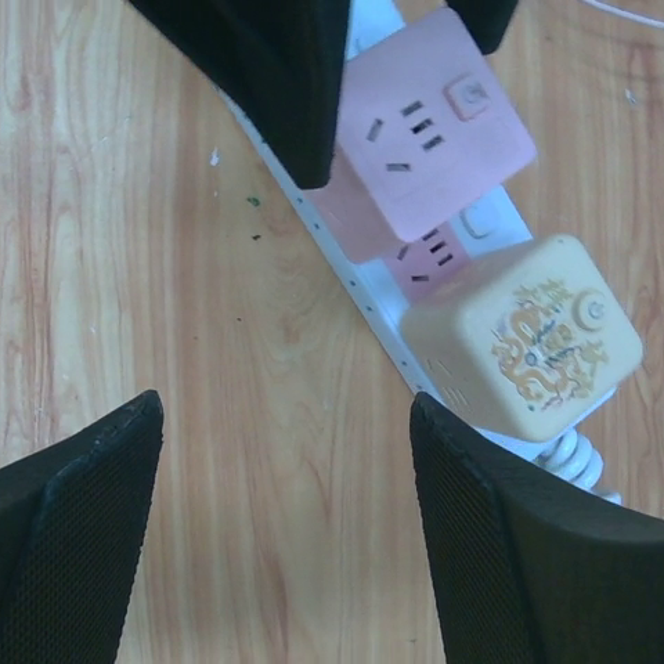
The camera is separated from the gold ornament @ x=523, y=339 by 0.196 m.
The distance between the lens and the socket @ x=375, y=305 is 0.250 m.
Moving straight along its axis, the tool tip reaches the level of the pink square plug @ x=433, y=118 after 0.093 m.
Measured against the claw, the pink square plug @ x=433, y=118 lies right.
To line the gripper up with the gold ornament @ x=523, y=339, it needs to move 0.077 m to the right.
